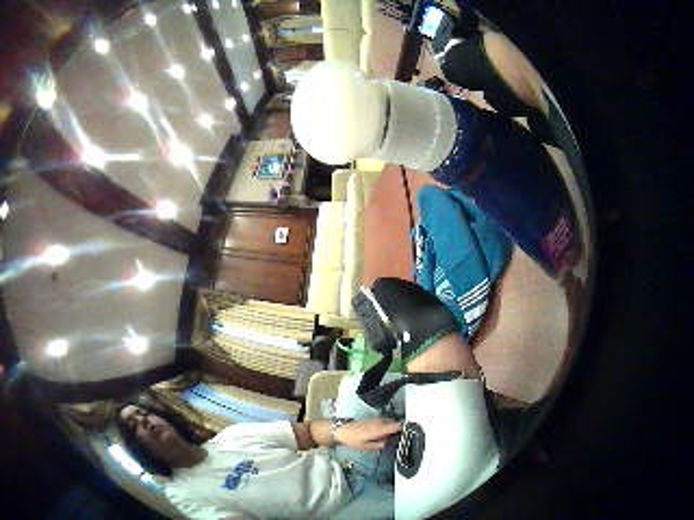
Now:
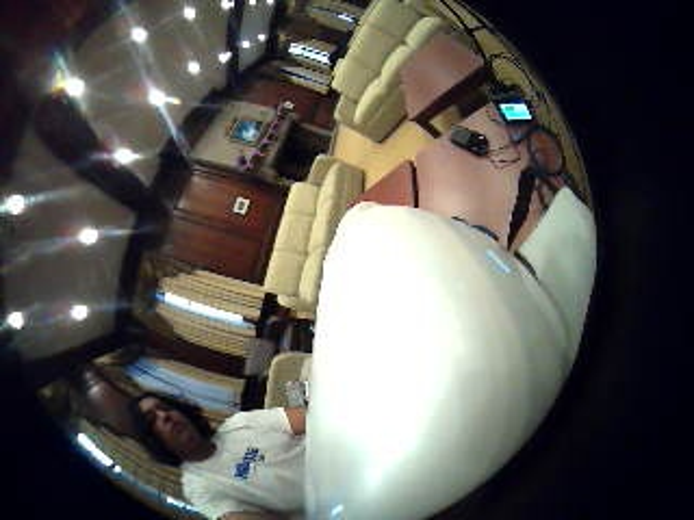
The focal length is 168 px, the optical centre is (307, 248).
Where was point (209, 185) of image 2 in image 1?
[249, 222]
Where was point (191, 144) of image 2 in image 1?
[225, 188]
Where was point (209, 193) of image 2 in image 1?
[250, 230]
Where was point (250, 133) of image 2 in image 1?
[275, 167]
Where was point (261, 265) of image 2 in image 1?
[306, 288]
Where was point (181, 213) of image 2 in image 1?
[227, 251]
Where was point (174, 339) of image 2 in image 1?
[232, 366]
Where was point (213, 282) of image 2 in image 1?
[264, 310]
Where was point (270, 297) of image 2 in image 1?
[317, 319]
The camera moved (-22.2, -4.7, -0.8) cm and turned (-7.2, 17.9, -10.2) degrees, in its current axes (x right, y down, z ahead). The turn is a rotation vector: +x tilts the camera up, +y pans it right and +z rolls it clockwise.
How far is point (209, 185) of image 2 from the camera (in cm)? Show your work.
Same point in image 1: (249, 222)
Lens distortion: too large to triangulate
Depth: about 342.0 cm
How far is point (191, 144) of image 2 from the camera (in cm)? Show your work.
Same point in image 1: (225, 188)
Lens distortion: too large to triangulate
Depth: about 309.3 cm
